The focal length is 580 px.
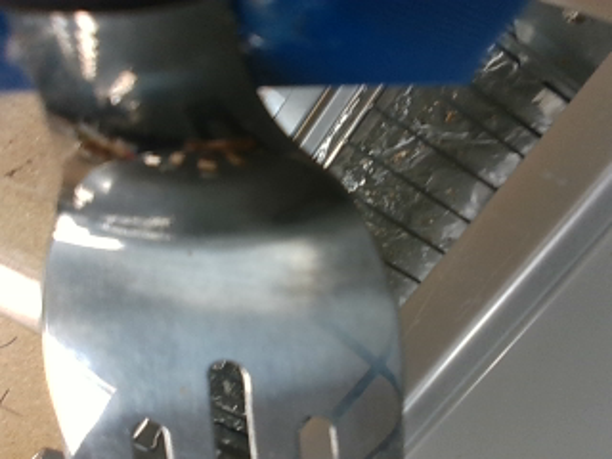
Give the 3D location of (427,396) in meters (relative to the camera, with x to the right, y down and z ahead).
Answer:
(0.029, 0.044, 0.152)

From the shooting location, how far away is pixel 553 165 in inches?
5.57

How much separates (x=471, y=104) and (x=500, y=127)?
0.068 feet

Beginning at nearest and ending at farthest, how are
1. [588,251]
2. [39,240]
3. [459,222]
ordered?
[588,251] → [459,222] → [39,240]

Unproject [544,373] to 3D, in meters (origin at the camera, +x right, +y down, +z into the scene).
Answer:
(0.059, 0.038, 0.151)

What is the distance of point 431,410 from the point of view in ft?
0.503

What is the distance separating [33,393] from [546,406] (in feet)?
1.297

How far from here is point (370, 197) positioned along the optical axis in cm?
31.6

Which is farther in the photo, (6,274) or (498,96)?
(6,274)

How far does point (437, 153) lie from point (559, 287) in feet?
0.576

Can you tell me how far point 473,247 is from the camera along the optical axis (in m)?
0.151

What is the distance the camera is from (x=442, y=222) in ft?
1.069

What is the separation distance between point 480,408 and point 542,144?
6.9 centimetres

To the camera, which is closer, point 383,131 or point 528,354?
point 528,354

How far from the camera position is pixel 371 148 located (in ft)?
0.985

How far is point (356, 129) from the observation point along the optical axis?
291mm

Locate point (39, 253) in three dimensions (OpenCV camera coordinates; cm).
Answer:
(-18.2, 1.7, 38.9)

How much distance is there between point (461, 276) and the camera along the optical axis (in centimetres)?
15.0

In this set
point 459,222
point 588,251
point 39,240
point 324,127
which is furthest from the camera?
point 39,240

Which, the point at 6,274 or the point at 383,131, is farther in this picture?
the point at 6,274

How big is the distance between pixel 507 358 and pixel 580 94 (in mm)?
67

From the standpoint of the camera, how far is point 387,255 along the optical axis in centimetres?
33.3
